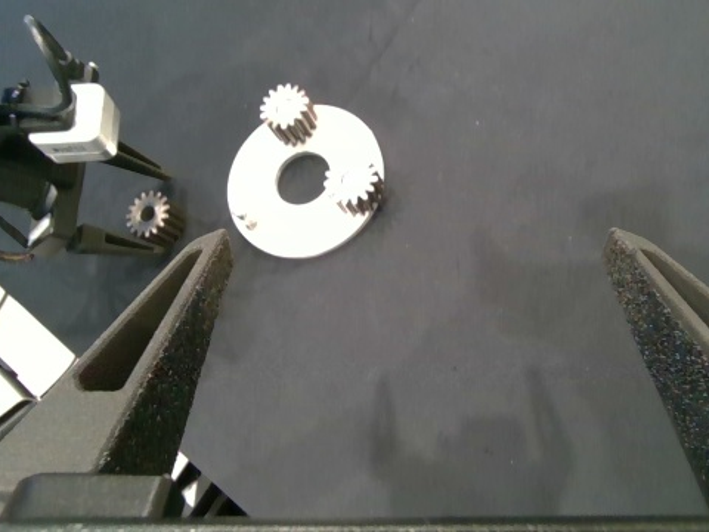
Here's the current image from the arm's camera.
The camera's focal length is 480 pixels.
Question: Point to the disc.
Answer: (271, 219)

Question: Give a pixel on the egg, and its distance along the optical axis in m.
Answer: I don't see the egg anywhere in the frame.

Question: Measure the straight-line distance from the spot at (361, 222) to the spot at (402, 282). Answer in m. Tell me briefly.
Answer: That's roughly 0.059 m.

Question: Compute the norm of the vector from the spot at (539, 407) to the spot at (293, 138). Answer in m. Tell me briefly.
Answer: About 0.283 m, straight-line.

